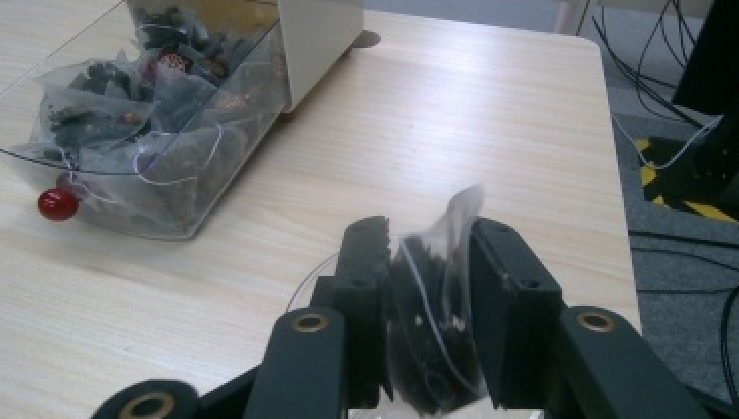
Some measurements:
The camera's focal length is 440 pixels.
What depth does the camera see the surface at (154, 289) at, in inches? Approximately 9.4 inches
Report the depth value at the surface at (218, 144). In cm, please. Approximately 26.2 centimeters
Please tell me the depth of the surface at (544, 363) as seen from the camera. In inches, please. Approximately 2.9 inches
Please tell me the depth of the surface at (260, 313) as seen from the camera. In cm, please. Approximately 22.7 centimeters
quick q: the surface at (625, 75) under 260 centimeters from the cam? Yes
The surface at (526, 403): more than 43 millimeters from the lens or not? Yes
